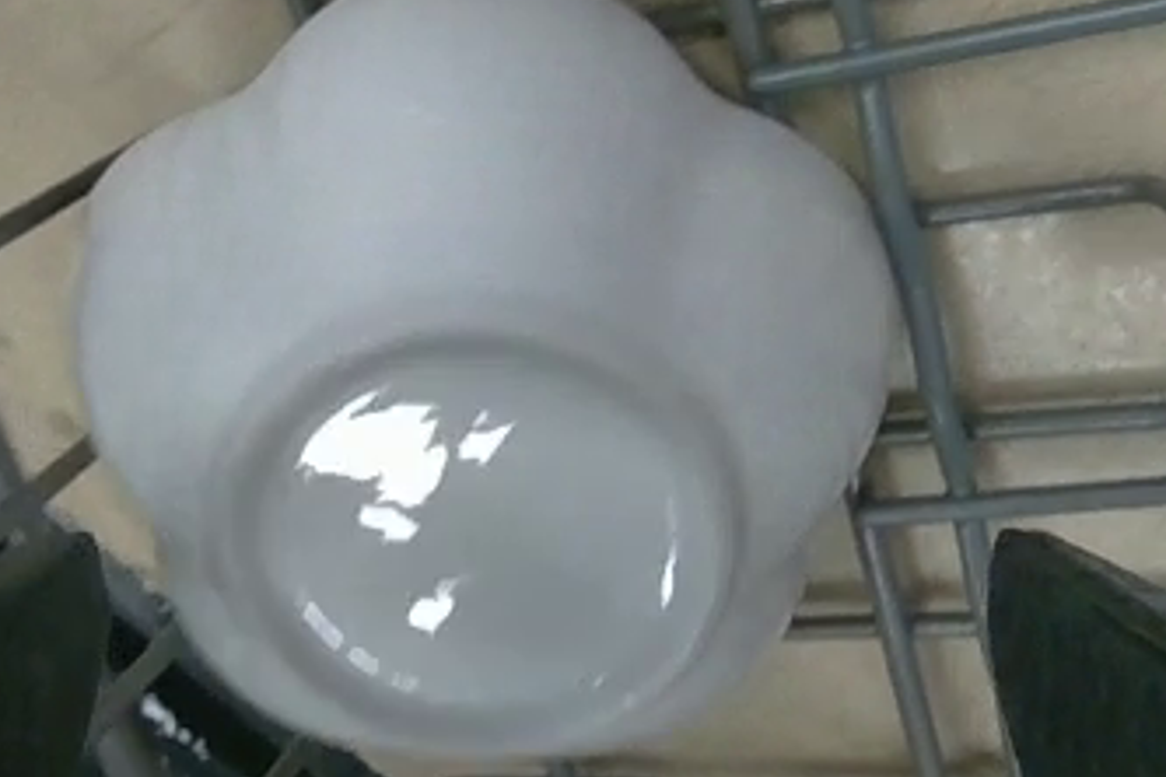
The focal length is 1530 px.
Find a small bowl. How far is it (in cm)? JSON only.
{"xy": [484, 383], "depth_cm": 15.1}
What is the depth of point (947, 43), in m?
0.169
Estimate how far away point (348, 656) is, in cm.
15.6
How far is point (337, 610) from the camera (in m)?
0.155
